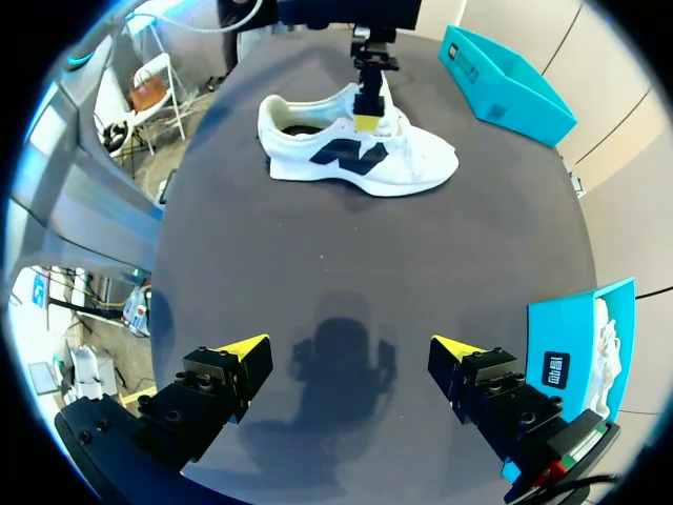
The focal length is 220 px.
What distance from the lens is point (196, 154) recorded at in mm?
330

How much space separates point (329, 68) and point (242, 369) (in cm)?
61.2

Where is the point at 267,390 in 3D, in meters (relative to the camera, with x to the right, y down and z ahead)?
(-0.112, 0.177, 0.244)

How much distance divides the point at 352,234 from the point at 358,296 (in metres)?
0.08

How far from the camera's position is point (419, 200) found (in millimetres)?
312

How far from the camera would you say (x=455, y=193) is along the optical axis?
1.041 ft

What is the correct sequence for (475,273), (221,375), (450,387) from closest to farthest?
(221,375)
(450,387)
(475,273)

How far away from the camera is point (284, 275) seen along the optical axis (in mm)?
282

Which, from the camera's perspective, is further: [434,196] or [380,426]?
[434,196]

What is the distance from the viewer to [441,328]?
27.0 cm

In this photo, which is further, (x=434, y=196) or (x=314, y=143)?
(x=434, y=196)

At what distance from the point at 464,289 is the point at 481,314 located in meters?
0.05

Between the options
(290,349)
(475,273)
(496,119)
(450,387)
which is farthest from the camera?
(496,119)

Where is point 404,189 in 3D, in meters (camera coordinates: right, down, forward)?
(0.076, -0.098, 0.298)

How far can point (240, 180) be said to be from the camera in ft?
1.03

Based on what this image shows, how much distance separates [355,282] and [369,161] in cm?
15.7

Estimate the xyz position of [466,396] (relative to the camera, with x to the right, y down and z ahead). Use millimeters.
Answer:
(47, 56, 69)

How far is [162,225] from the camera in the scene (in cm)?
29.4

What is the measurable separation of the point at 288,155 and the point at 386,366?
0.985ft

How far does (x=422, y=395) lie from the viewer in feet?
0.81

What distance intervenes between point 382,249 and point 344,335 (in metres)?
0.12

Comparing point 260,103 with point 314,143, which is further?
point 260,103

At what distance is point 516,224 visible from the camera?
309 mm
